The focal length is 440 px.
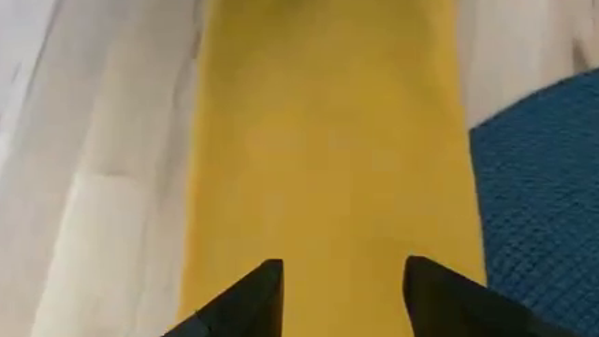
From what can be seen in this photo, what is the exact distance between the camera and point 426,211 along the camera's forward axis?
0.187m

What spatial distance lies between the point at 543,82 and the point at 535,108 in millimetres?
14

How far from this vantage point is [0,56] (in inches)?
10.03

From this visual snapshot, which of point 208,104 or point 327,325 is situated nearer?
point 327,325

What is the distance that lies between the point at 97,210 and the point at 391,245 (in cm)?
14.2

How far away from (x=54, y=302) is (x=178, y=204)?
74 millimetres

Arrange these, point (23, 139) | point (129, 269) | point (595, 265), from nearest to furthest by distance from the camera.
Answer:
point (595, 265)
point (129, 269)
point (23, 139)

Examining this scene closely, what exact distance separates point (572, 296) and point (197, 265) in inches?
6.18

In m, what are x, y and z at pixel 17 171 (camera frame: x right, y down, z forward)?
(-0.146, 0.002, 0.231)

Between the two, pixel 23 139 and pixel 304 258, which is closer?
pixel 304 258

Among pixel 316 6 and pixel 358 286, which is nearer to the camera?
pixel 358 286

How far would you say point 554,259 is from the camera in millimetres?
175

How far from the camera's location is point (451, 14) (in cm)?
21.6

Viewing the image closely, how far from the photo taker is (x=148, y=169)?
219mm

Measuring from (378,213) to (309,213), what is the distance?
0.098ft

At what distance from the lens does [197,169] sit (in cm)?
21.1

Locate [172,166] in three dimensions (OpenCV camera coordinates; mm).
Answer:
(-61, -1, 217)

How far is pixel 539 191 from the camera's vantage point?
18.5 cm

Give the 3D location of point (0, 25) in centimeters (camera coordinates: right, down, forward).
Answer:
(-17.1, -8.1, 26.2)

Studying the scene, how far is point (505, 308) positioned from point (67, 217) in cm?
20.9

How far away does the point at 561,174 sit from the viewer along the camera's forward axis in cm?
18.5

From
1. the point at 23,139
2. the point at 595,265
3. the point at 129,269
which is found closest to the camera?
the point at 595,265

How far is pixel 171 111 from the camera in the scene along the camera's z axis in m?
0.227
